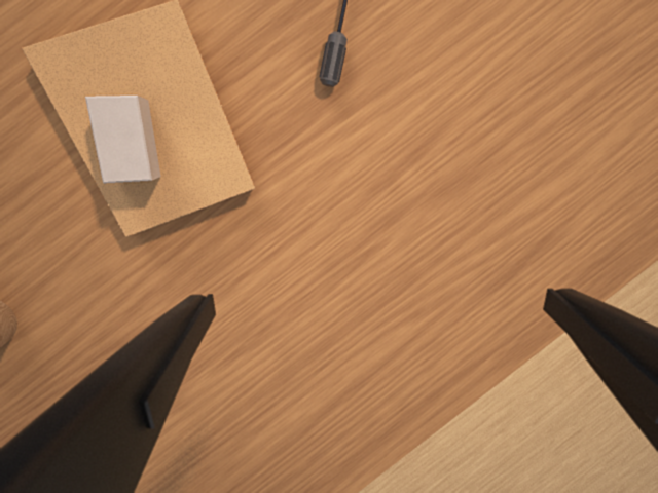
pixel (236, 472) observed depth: 18 inches.
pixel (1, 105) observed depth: 12 inches.
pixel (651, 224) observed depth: 19 inches.
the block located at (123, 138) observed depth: 11 inches.
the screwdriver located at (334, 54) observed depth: 13 inches.
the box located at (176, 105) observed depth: 12 inches.
